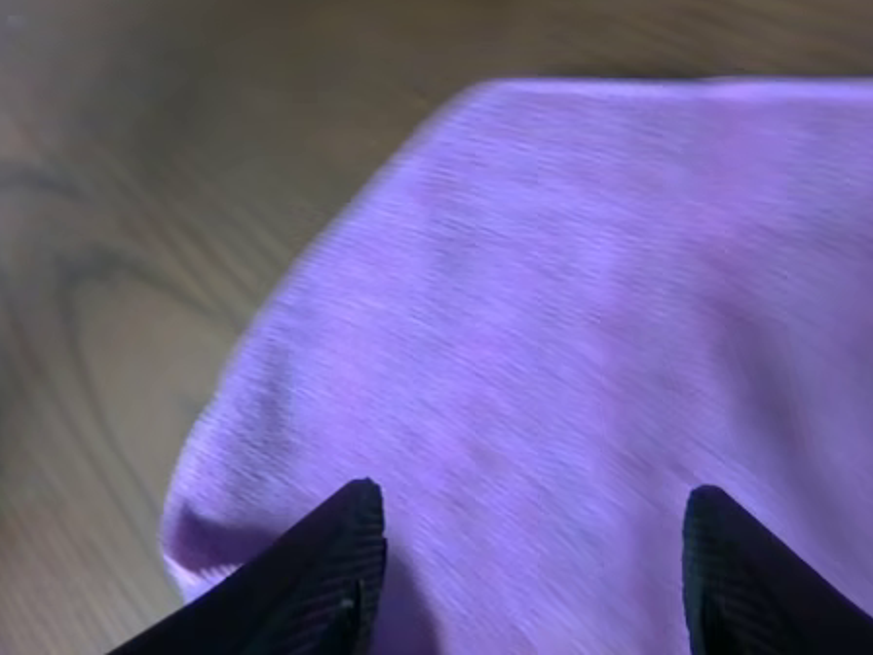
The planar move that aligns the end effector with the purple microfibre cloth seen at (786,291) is 2.4 inches to the right and 0.4 inches up.
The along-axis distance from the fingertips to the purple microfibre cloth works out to 2.6 inches.
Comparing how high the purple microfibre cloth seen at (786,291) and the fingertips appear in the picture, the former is higher.
